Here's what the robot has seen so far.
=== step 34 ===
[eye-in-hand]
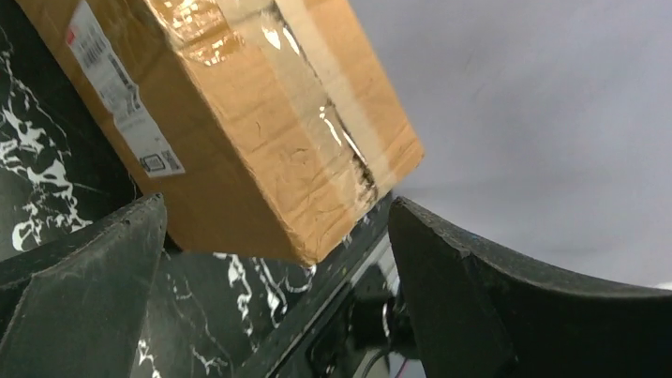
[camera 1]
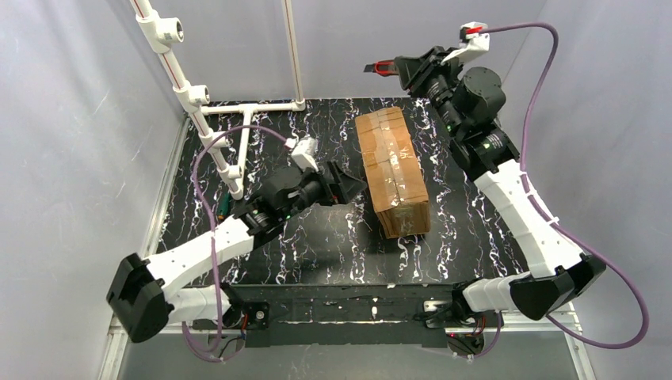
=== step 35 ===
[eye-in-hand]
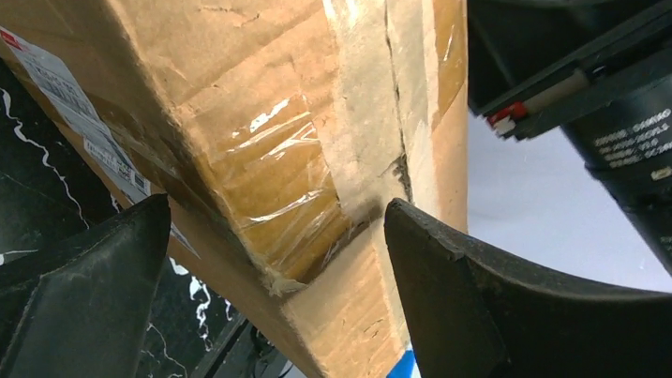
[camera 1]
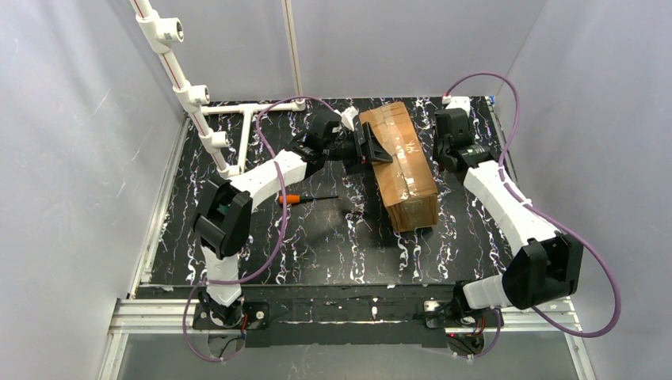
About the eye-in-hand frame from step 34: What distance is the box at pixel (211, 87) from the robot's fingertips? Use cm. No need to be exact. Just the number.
8

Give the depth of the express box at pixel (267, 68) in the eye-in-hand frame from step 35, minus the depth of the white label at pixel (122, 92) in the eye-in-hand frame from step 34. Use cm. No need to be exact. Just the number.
-18

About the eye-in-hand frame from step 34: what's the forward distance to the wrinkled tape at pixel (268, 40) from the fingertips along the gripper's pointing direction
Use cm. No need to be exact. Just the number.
11

